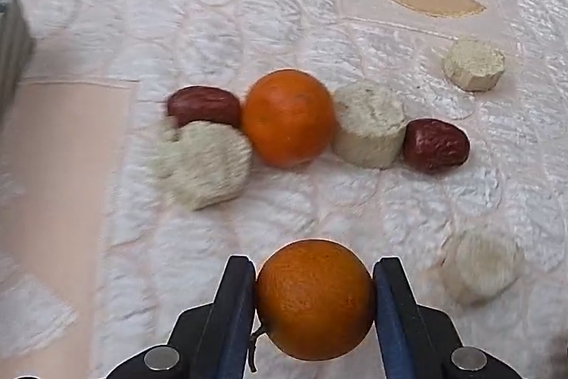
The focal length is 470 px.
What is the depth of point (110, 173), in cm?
16.0
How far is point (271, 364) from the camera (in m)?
0.14
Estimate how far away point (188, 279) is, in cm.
14.8
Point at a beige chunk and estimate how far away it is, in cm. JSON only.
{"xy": [369, 136], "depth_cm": 16.8}
